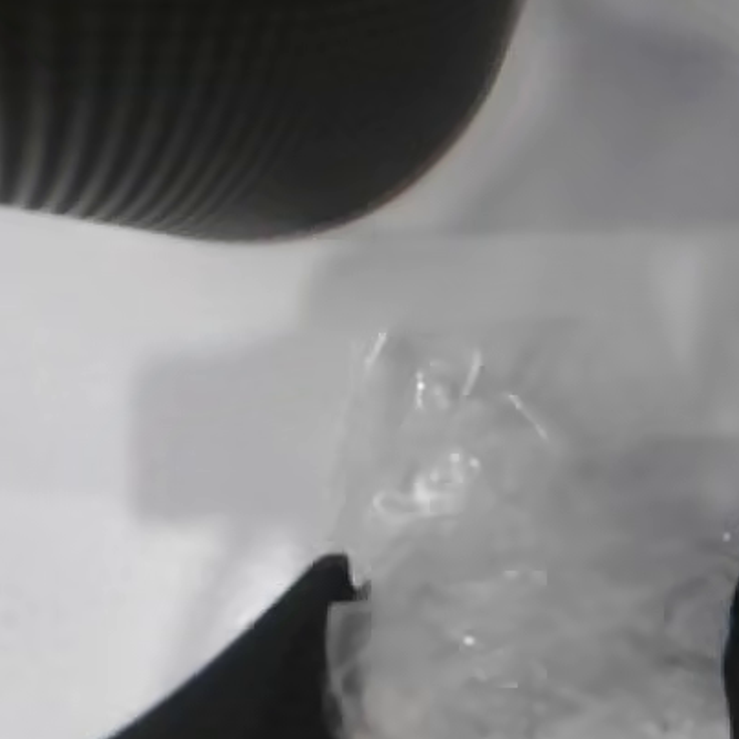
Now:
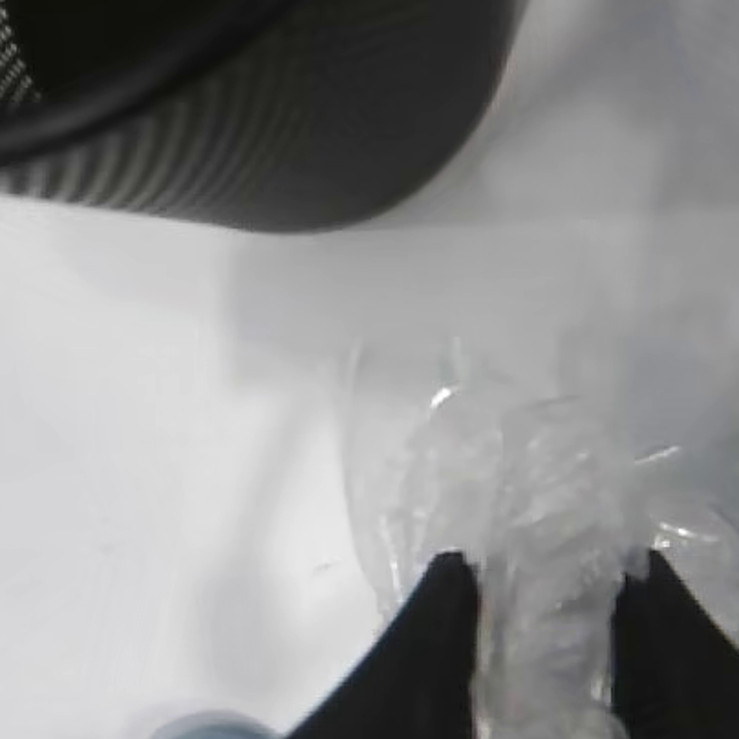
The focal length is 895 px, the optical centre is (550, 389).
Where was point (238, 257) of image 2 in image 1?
[170, 270]
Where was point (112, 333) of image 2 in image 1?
[13, 361]
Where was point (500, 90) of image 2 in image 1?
[495, 74]
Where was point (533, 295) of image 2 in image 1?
[530, 323]
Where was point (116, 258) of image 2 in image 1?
[19, 269]
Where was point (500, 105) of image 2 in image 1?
[494, 92]
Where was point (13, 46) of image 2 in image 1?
out of view
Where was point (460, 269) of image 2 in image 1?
[442, 290]
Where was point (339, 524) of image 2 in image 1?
hidden
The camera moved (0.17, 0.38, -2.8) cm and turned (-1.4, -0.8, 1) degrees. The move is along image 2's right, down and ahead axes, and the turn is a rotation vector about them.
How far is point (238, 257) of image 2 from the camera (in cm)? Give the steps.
Match in image 1: (170, 270)
Lens distortion: small
Corrected for the turn = (170, 270) rotated by (1.4, 0.8, -1) degrees = (181, 255)
Parallax in x = 181 - 238 = -57 px
Pixels from centre = 181 - 550 = -369 px
Depth = (focal length * move right - pixels from centre * move ahead) / parallax = (895 * 0.17 - (-369) * (-2.8)) / (-57) = (152.15 - 1033.2) / (-57) = -881.05 / (-57) = 15.5 cm
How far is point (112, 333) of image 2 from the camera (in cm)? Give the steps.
Match in image 1: (13, 361)
Lens distortion: small
Corrected for the turn = (13, 361) rotated by (1.4, 0.8, -1) degrees = (29, 349)
Parallax in x = 29 - 112 = -83 px
Pixels from centre = 29 - 550 = -521 px
Depth = (focal length * move right - pixels from centre * move ahead) / parallax = (895 * 0.17 - (-521) * (-2.8)) / (-83) = (152.15 - 1458.8) / (-83) = -1306.65 / (-83) = 15.7 cm
